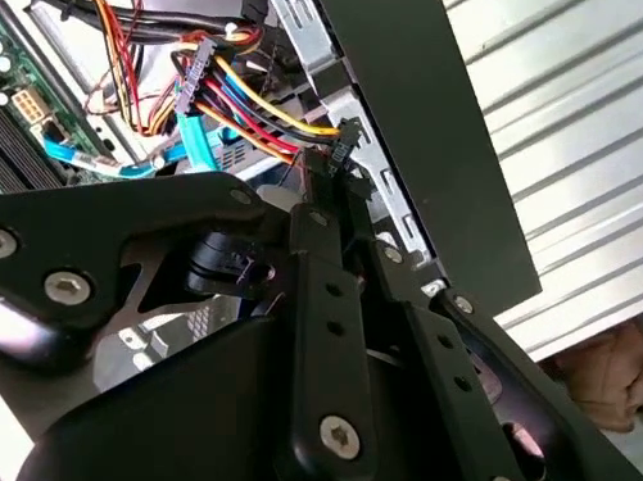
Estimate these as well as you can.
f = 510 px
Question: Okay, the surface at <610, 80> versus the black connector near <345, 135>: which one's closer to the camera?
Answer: The black connector near <345, 135>.

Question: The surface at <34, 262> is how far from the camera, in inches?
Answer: About 3 inches.

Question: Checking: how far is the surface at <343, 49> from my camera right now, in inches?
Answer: About 7 inches.

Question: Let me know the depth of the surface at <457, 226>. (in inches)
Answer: About 8 inches.

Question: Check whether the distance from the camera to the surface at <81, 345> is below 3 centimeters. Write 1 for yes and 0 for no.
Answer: 0

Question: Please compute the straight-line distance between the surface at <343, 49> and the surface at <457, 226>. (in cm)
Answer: About 8 centimeters.

